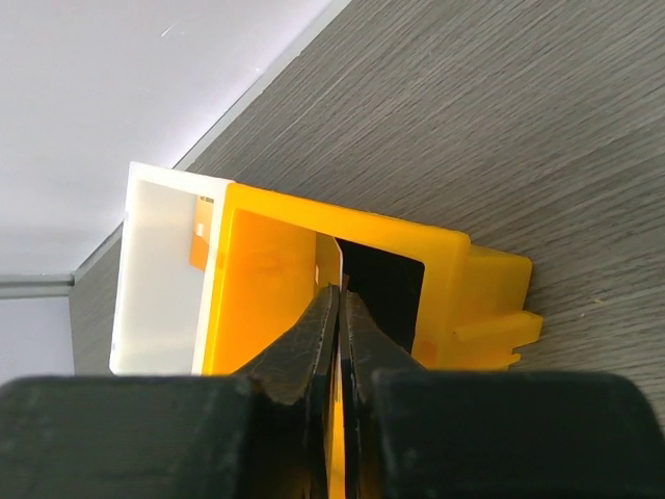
Query: please estimate depth for the point at (657, 56)
[A] 153 mm [B] 487 mm [C] 331 mm [D] 225 mm
Result: A
Query: Is the point at (193, 309) farther from the camera than the point at (590, 175), or is it the other way around?
[A] the point at (193, 309) [B] the point at (590, 175)
Result: A
Query: How much more distant from the viewpoint is the point at (20, 257) than the point at (187, 212)?
[A] 145 mm [B] 280 mm [C] 542 mm
Result: B
Query: What is the distance between the camera and the point at (127, 415)?
[A] 60 mm [B] 18 mm [C] 109 mm [D] 33 mm
Result: D
Query: please estimate depth for the point at (65, 305)
[A] 6656 mm [B] 704 mm [C] 3147 mm [D] 1488 mm
Result: B
